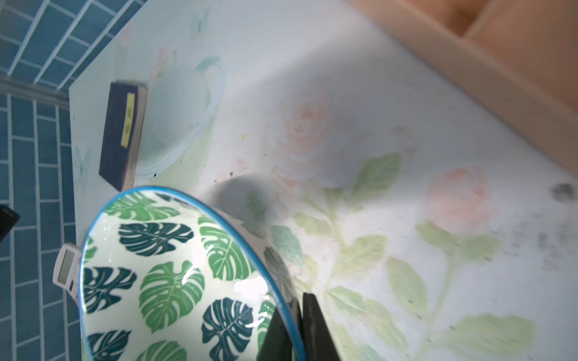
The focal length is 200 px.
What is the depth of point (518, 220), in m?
0.140
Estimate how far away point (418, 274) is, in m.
0.168
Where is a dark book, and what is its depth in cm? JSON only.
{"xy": [127, 95], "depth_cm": 38.5}
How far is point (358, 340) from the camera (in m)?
0.190
